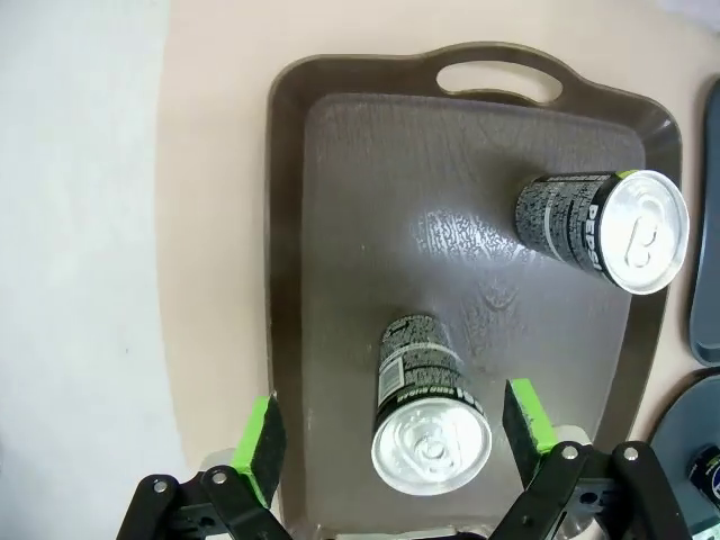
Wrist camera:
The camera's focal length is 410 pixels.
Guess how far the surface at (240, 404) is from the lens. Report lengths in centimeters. 29.5 centimeters
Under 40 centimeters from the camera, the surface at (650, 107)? Yes
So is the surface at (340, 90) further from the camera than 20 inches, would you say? No
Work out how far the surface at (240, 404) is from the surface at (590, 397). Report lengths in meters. 0.279 meters
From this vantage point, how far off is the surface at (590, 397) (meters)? 0.285 meters
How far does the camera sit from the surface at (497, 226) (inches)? 10.1 inches
